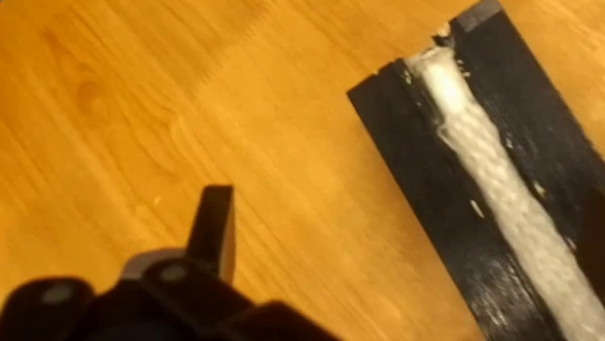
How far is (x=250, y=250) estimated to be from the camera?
346 mm

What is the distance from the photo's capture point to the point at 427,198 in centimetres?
25.3

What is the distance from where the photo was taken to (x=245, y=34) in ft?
1.145

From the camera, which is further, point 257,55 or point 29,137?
point 29,137

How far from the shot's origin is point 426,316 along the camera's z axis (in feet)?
1.019

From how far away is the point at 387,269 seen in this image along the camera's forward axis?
1.044 ft

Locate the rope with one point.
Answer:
(517, 208)

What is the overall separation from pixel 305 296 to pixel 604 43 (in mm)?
185

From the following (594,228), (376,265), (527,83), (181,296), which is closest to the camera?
(181,296)

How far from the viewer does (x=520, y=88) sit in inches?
9.24

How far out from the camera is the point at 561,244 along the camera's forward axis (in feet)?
0.765

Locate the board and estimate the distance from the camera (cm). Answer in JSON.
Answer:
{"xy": [430, 173], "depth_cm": 25.2}

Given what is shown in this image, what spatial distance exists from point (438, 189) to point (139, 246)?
19.4 cm

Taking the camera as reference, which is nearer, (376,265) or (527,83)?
(527,83)

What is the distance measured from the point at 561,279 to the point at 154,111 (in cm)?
23.6

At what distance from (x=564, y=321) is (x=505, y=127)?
2.80 inches

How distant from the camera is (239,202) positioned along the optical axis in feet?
1.146

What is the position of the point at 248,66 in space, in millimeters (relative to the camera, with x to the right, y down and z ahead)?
(-29, -57, 348)

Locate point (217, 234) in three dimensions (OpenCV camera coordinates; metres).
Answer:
(-0.017, 0.013, 0.131)
